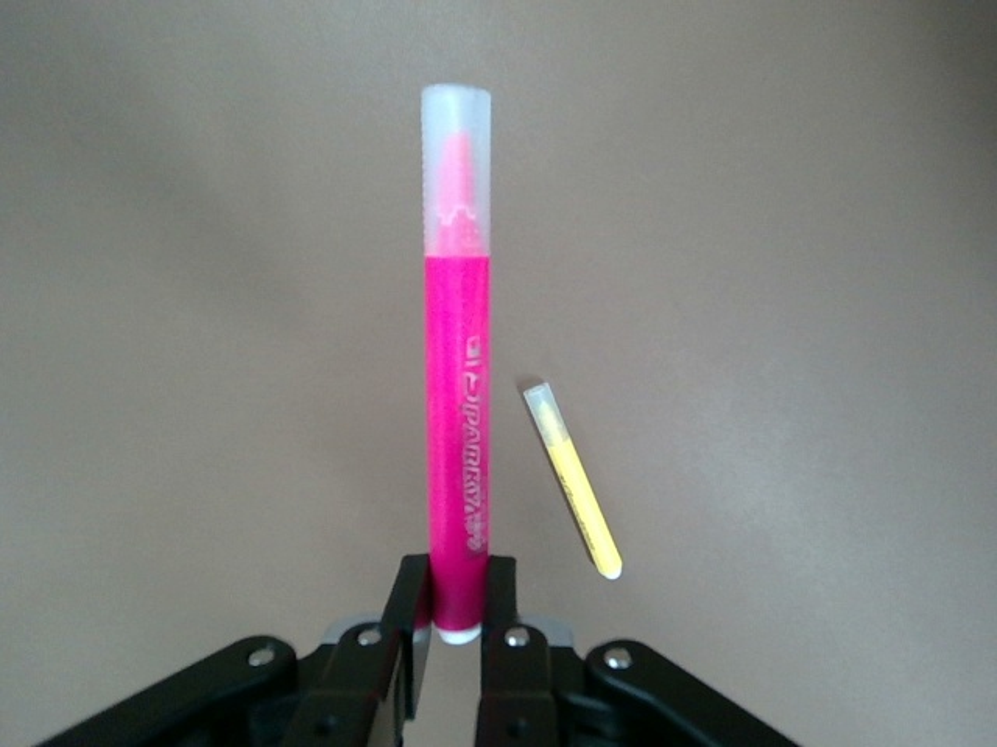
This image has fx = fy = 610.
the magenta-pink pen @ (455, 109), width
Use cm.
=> 1.4 centimetres
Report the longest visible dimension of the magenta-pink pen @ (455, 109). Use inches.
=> 5.1 inches
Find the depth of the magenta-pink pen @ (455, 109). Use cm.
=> 12.5 centimetres
